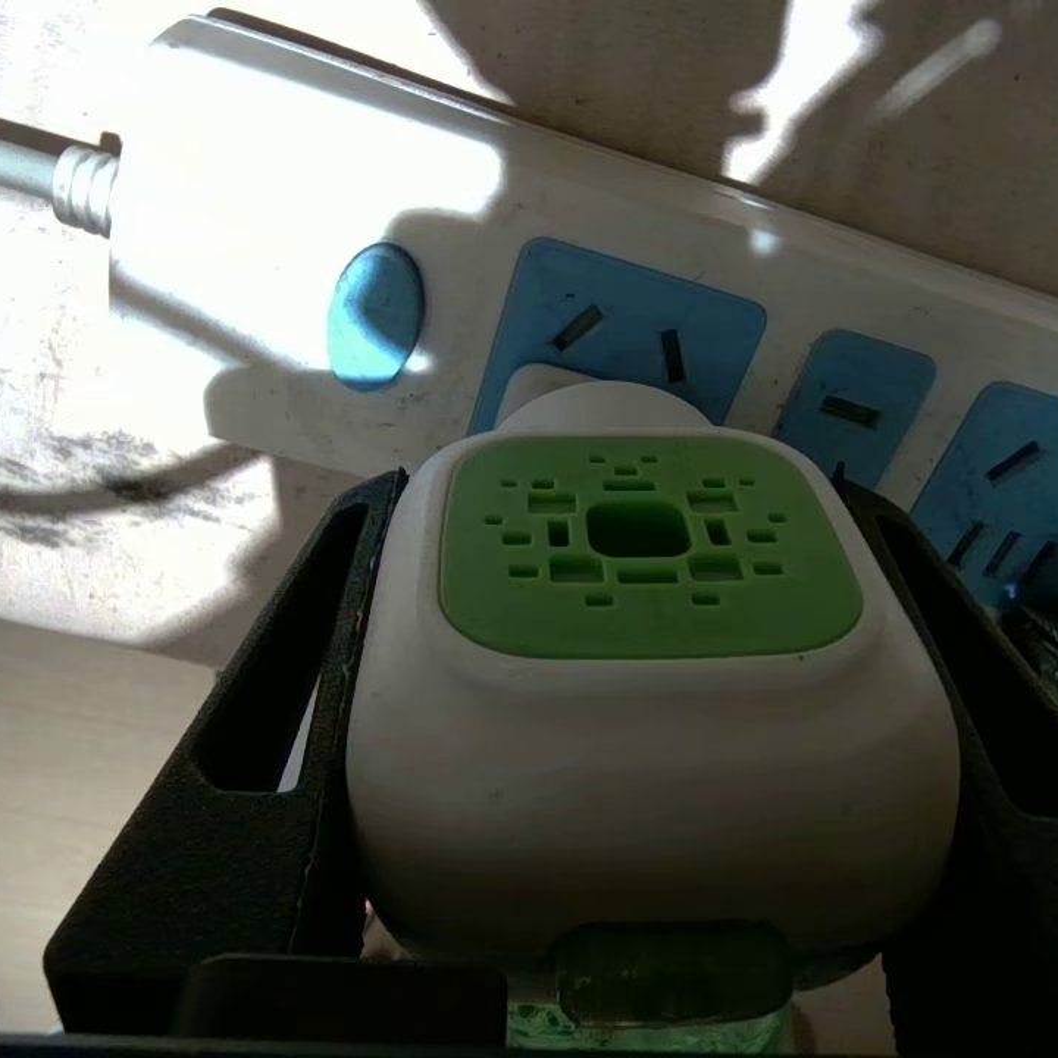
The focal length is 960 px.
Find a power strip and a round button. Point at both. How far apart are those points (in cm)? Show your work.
Power strip: pixel (297, 177), depth ≈ 12.5 cm
Round button: pixel (373, 296), depth ≈ 13.2 cm
Offset in the image plane ≈ 1.7 cm
Depth offset = 13.2 - 12.5 = 0.7 cm
Distance = √(offset in the image plane² + depth offset²) = √(1.7² + 0.7²) = 1.8 cm
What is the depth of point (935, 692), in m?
0.077
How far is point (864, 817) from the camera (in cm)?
7.1
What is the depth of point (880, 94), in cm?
13.4
